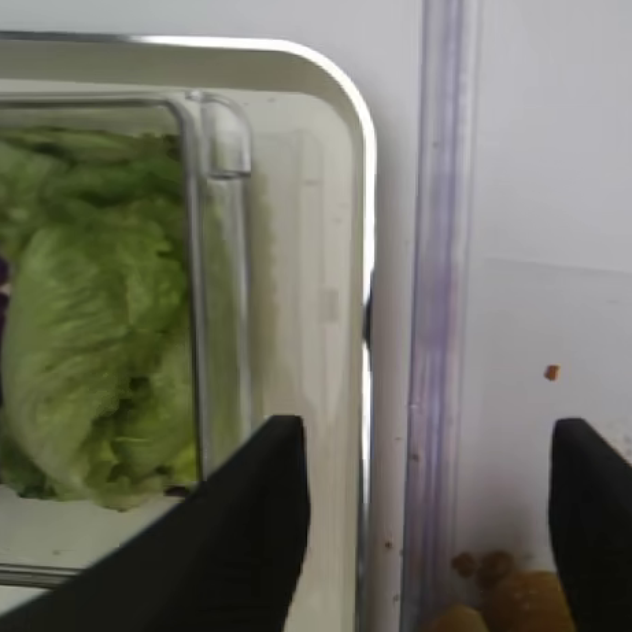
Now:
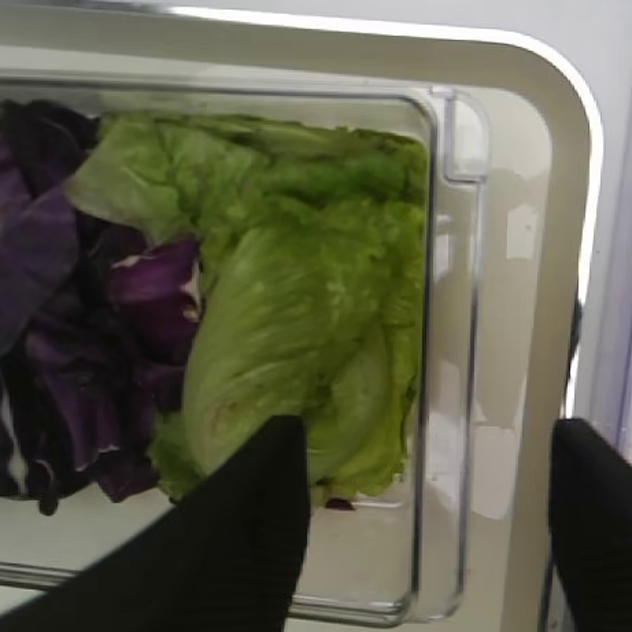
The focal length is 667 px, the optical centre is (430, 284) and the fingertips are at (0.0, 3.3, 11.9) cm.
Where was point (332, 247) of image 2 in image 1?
[125, 244]
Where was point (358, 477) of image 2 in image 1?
[193, 464]
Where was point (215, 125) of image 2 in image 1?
[20, 136]
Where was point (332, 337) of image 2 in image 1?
[133, 330]
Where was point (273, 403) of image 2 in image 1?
[87, 395]
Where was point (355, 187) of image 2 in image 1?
[151, 188]
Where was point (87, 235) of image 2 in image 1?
out of view
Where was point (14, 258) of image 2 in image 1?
out of view
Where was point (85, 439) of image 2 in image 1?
out of view
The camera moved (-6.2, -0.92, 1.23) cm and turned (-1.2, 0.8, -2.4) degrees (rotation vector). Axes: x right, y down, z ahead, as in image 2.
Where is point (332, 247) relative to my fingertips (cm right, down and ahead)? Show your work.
Match in image 1: (125, 244)
Lens distortion: small
With the camera's turn undone = (125, 244) rotated by (1.2, -0.8, 2.4) degrees = (115, 217)
Disparity in x = 115 - 332 = -217 px
Pixels from centre = 115 - 430 = -315 px
Depth = (focal length * move right - pixels from centre * move ahead) / disparity = (667 * (-6.2) - (-315) * 1.23) / (-217) = (-4135.4 - (-387.45)) / (-217) = -3747.95 / (-217) = 17.3 cm
Right of the camera = (x - centre x) * depth / focal length = (332 - 430) * 17.3 / 667 = -2.5 cm
Down from the camera = (y - centre y) * depth / focal length = (247 - 284) * 17.3 / 667 = -1.0 cm
From the fingertips = (right, down, depth) - fingertips = (-2.5, -1.0, 17.3) - (0.0, 3.3, 11.9) = (-2.5, -4.3, 5.4) cm
Would closing now pinch that exact spot? no
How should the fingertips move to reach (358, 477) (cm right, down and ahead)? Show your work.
Match in image 1: (193, 464)
Lens distortion: small
With the camera's turn undone = (193, 464) rotated by (1.2, -0.8, 2.4) degrees = (177, 440)
Disparity in x = 177 - 358 = -181 px
Pixels from centre = 177 - 430 = -253 px
Depth = (focal length * move right - pixels from centre * move ahead) / disparity = (667 * (-6.2) - (-253) * 1.23) / (-181) = (-4135.4 - (-311.19)) / (-181) = -3824.21 / (-181) = 21.1 cm
Right of the camera = (x - centre x) * depth / focal length = (358 - 430) * 21.1 / 667 = -2.3 cm
Down from the camera = (y - centre y) * depth / focal length = (477 - 284) * 21.1 / 667 = 6.1 cm
From the fingertips = (right, down, depth) - fingertips = (-2.3, 6.1, 21.1) - (0.0, 3.3, 11.9) = (-2.3, 2.8, 9.2) cm
Would closing now pinch that exact spot? no
